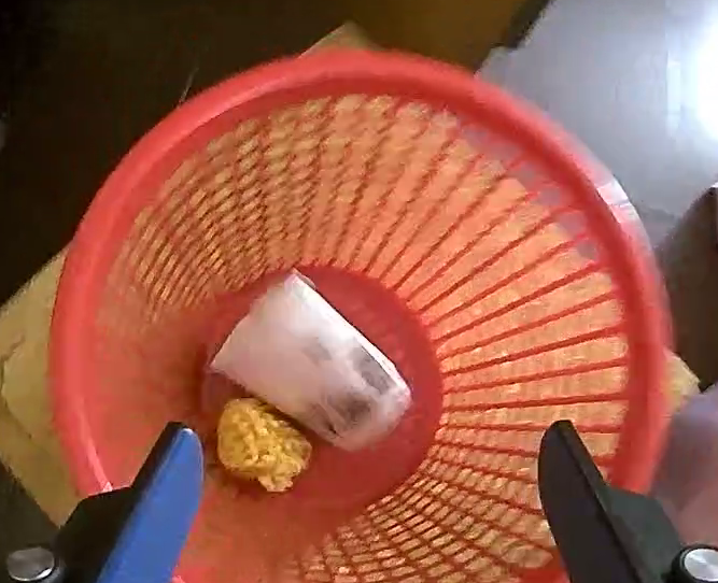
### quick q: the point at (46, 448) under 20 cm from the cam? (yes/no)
no

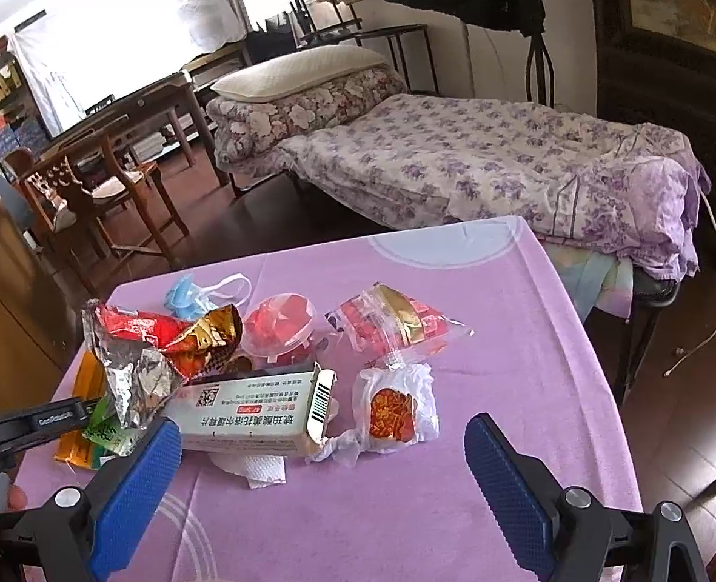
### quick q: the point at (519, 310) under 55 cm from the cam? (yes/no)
yes

